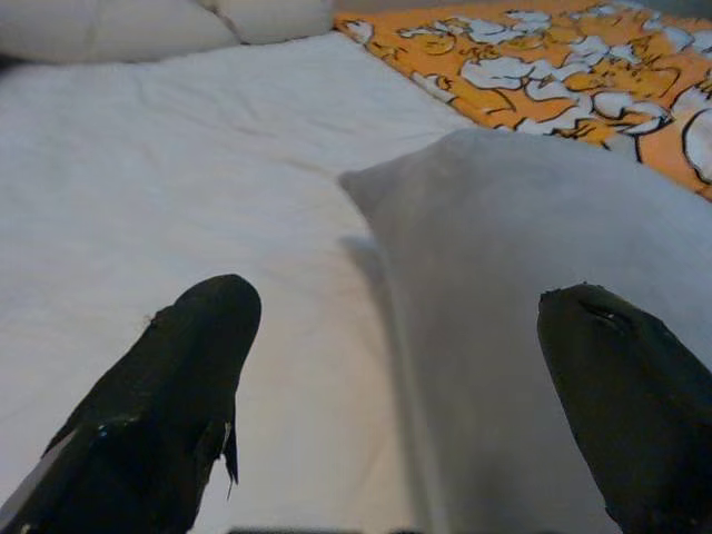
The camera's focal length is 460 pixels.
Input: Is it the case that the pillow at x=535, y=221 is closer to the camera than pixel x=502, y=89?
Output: Yes.
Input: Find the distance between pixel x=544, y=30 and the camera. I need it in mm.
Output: About 1046 mm.
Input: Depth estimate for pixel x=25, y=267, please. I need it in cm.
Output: About 44.1 cm.
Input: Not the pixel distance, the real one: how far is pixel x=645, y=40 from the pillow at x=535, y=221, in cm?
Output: About 100.2 cm.
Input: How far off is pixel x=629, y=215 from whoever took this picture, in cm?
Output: About 23.6 cm.
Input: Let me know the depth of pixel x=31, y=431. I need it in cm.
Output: About 31.4 cm.
